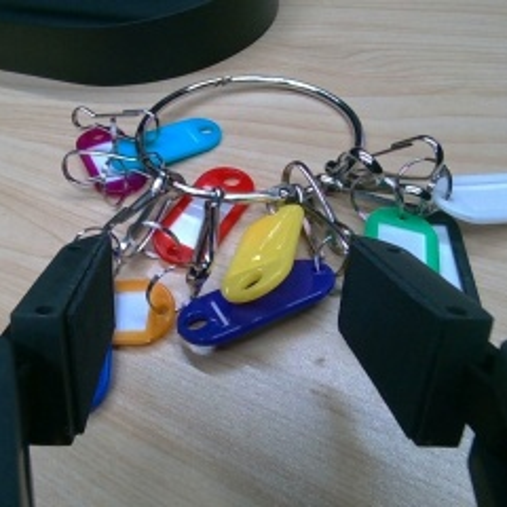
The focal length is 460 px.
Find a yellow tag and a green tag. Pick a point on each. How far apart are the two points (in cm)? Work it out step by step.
Yellow tag: at (263, 263), depth ≈ 12.5 cm
Green tag: at (398, 227), depth ≈ 13.8 cm
Difference across the image ≈ 4.4 cm
Depth difference = 13.8 - 12.5 = 1.3 cm
Total distance = sqrt(difference across the image^2 + depth difference^2) = sqrt(4.4^2 + 1.3^2) = 4.6 cm
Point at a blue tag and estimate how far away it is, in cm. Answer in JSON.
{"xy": [216, 322], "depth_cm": 12.7}
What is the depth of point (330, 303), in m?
0.13
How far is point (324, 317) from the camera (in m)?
0.13
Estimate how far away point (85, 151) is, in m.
0.18
